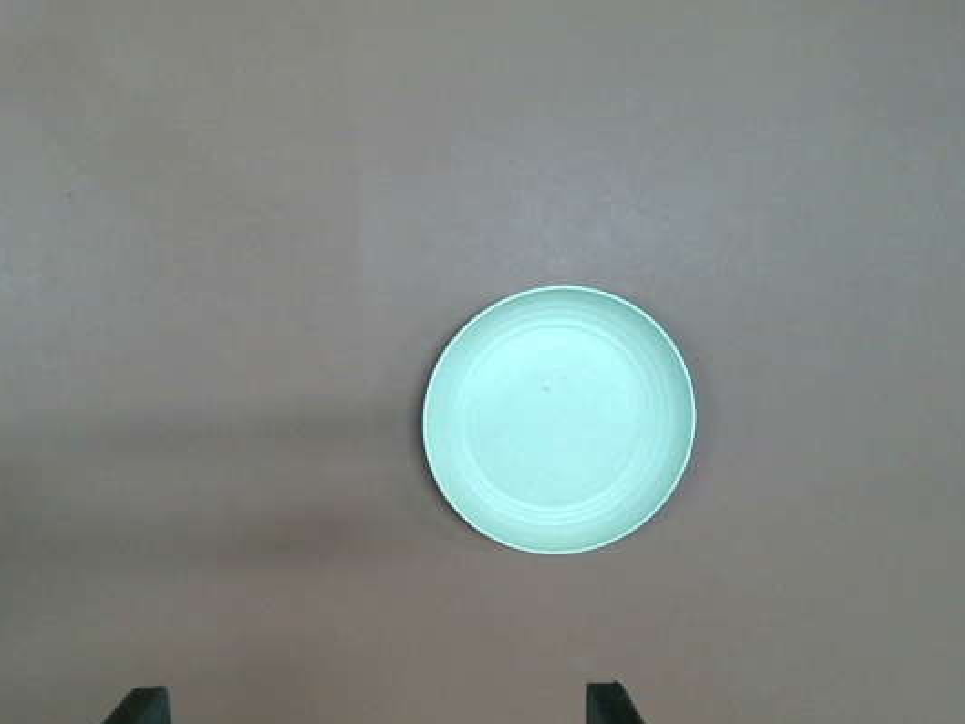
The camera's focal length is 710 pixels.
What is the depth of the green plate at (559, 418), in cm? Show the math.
True size ≈ 22.4 cm
Opposite edges: (422, 420), (695, 420)
Size in the image = 695 - 422 = 273 px
Depth = focal length × true size / size in the image = 710 × 22.4 / 273 = 58.3 cm
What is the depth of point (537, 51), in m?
0.550
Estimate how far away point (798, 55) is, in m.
0.543
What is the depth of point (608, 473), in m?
0.600
